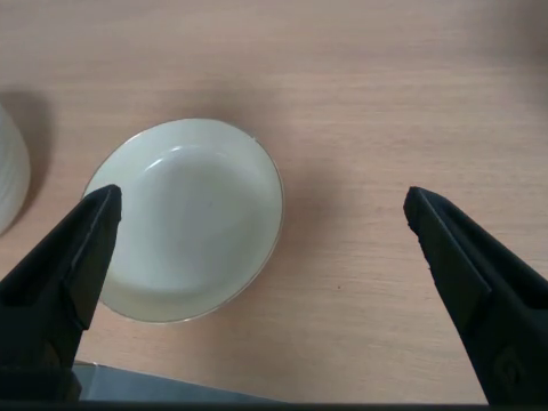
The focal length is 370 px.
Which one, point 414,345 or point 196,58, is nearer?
point 414,345

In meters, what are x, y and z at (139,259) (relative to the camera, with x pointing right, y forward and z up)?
(-0.089, 0.239, -0.036)

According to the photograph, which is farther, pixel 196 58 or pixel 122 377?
pixel 196 58

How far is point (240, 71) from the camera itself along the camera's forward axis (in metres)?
0.308

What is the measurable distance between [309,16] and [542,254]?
0.819ft

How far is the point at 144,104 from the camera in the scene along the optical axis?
0.304m

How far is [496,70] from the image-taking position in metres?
0.278

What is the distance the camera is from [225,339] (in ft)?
0.693

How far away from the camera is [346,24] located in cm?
31.8

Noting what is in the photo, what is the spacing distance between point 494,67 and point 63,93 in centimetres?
35.1

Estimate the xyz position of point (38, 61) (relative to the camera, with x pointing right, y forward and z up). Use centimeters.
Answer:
(-23.6, 35.1, 14.5)

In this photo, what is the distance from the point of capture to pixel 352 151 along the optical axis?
0.260m

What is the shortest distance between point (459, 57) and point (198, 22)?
0.225 m

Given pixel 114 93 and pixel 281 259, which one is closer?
pixel 281 259

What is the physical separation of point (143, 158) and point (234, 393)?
16.3 centimetres

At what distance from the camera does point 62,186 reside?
274mm

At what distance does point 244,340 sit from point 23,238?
0.595 ft

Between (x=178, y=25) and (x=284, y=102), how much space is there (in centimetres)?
14.8

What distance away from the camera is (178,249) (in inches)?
9.43

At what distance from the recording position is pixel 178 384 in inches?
8.14

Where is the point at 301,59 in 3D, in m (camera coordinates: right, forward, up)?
(0.022, 0.306, 0.118)
